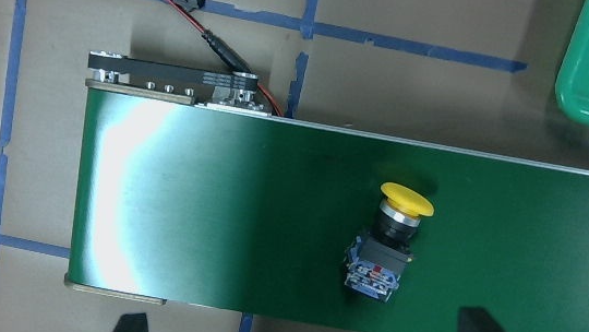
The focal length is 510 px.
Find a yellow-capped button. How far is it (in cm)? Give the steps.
Position in the image: (403, 198)
Edge pixels: (381, 188), (432, 214)
Span in the image = √((432 − 381)² + (214 − 188)²) = 57 px
Real span ≈ 3.9 cm
Depth = focal length × real span ÷ span in the image = 510 × 3.9 ÷ 57 = 34.9 cm
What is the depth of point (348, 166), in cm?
36.5
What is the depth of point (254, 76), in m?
0.390
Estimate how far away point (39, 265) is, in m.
0.461
